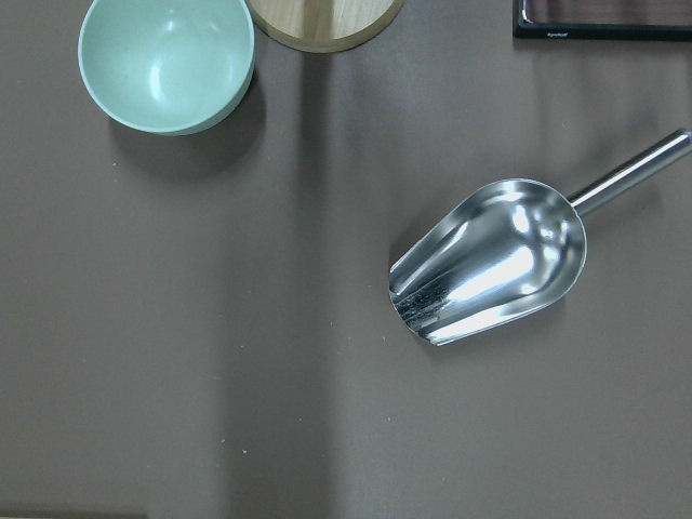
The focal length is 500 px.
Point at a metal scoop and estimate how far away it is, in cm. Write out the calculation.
Position in the image: (505, 254)
Edge pixels: (527, 180), (568, 289)
Apparent size = sqrt((568 - 527)^2 + (289 - 180)^2) = 116 px
Actual size ≈ 8.5 cm
Depth = focal length * actual size / apparent size = 500 * 8.5 / 116 = 36.6 cm
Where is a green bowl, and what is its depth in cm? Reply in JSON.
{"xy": [167, 65], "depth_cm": 42.2}
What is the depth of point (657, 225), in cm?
39.7
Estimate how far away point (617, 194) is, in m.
0.363
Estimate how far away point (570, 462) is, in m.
0.385
